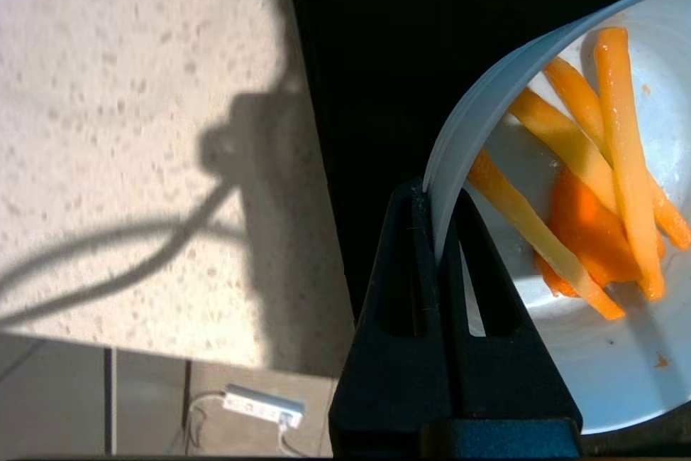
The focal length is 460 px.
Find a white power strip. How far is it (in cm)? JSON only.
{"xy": [258, 405], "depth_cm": 119.3}
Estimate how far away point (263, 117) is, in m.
0.18
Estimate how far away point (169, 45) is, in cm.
16.8
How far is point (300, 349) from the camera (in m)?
0.21
